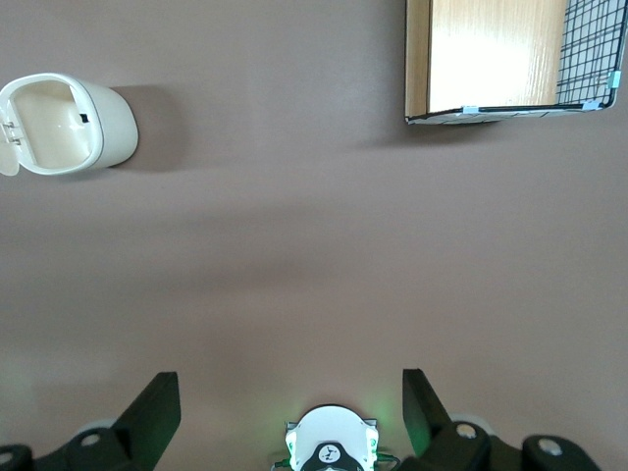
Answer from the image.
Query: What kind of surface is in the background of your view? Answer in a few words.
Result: A plain, smooth greyish-brown surface
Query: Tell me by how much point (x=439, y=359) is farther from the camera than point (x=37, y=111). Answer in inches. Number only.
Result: 8.7
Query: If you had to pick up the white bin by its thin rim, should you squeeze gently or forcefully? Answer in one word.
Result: Gently
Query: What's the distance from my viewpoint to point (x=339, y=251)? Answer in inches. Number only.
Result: 26.9
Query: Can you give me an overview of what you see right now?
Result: A white container with its lid open is at the upper left, and a pale wooden piece with black wire mesh is at the upper right. At the bottom, a white rounded device with a greenish glow sits between two black gripper fingers. The middle of the view is mostly empty.
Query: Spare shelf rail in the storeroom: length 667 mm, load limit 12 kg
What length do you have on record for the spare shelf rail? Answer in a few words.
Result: 667 mm
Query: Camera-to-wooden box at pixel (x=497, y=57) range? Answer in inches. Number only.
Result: 17.5
